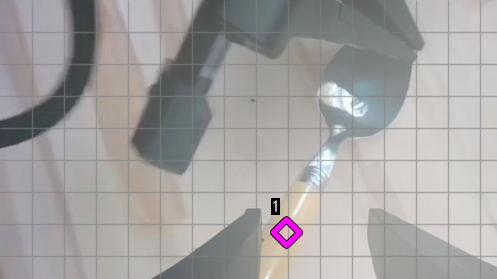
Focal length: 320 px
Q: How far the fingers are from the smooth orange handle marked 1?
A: 0.02 metres
